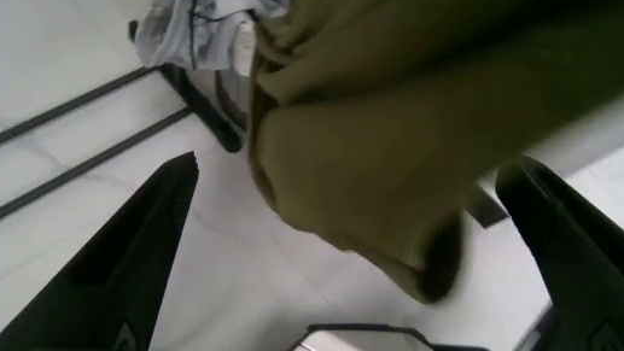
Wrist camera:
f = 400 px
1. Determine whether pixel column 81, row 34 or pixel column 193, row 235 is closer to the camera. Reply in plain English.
Pixel column 193, row 235, I think.
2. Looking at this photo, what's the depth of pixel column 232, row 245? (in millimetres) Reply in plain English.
Somewhere near 787 mm.
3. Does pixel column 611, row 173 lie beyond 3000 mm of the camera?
no
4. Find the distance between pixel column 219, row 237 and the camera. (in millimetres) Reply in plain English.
It's roughly 788 mm from the lens.
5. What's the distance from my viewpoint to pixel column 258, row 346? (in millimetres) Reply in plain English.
That's 724 mm.
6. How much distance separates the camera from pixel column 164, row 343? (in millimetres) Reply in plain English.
The depth is 690 mm.
